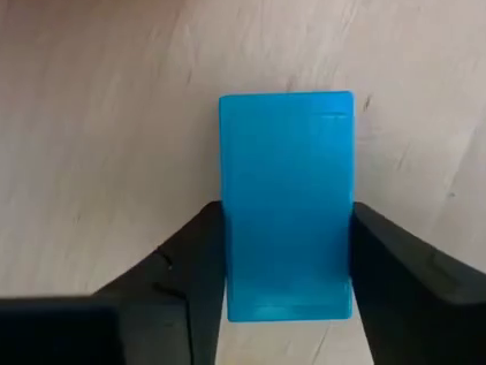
### Quick one: is the blue block under 0.02 m wide?
(A) Yes
(B) No
(B) No

### In the real world, how long is the blue block?
(A) 0.028 m
(B) 0.060 m
(B) 0.060 m

